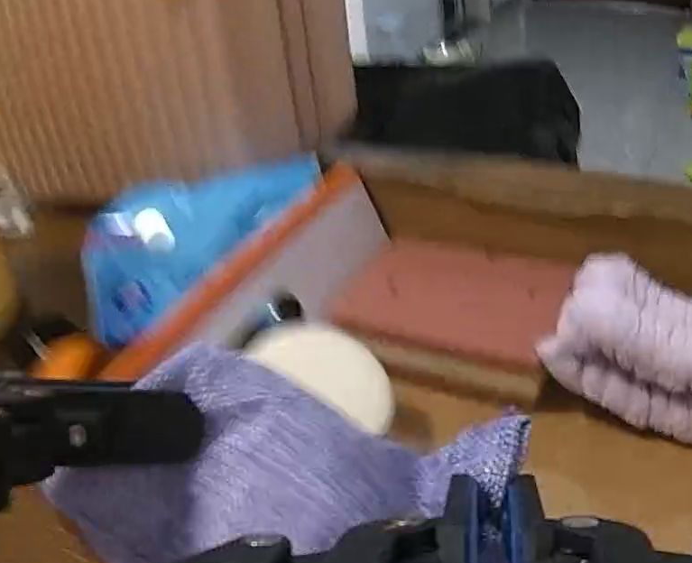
1. Estimate the camera's range to the surface at column 615, row 485. (in cm) Round it. Leave out the unit.
24
2. What's the z-distance of the surface at column 113, row 285 from the camera? (in cm) Round it. Leave out the unit.
36
3. How far is the surface at column 412, row 30 from me, looking through this camera? (in cm) Round it. Leave out the unit.
315
4. Would the surface at column 486, row 107 be more than 80 cm from the camera in this shot? True or false?
true
5. Can you tell how far the surface at column 250, row 221 is from the camera? (in cm) Round it. Leave out the unit.
36
